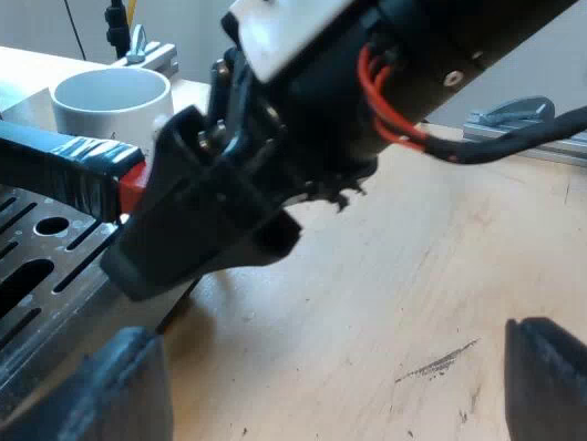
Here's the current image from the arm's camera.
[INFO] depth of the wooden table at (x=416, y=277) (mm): 452
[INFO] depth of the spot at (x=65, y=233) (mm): 397
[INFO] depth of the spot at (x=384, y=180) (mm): 560
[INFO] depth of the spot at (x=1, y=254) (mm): 383
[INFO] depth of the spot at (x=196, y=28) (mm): 1286
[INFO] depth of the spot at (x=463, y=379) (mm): 377
